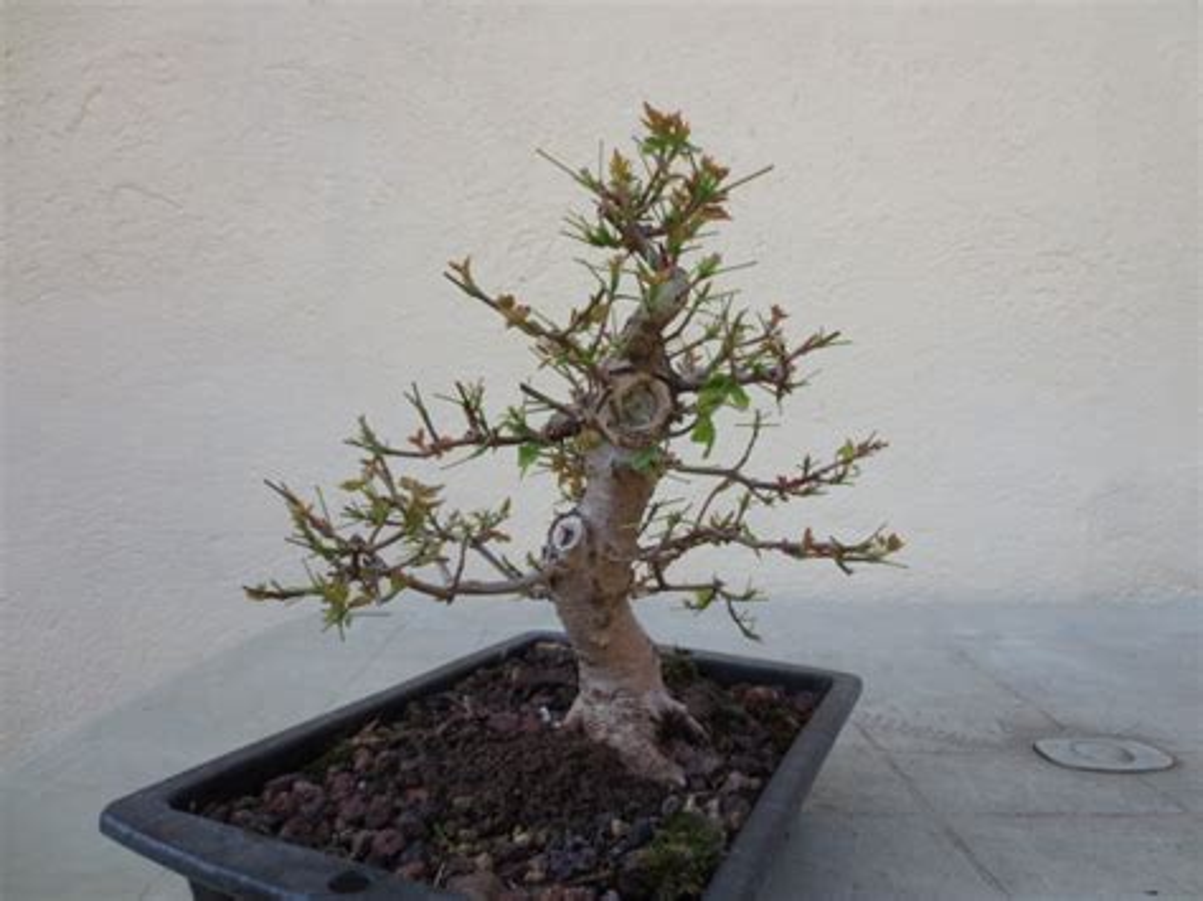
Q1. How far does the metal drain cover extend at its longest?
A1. 10.0cm.

